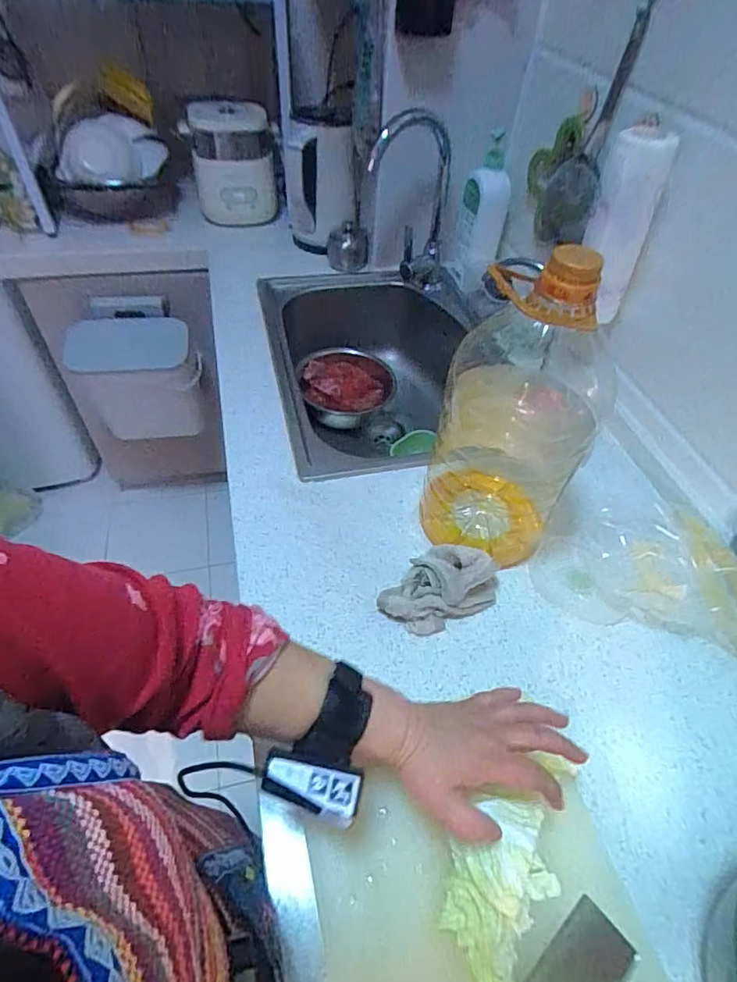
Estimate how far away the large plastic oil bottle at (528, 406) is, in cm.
53.8
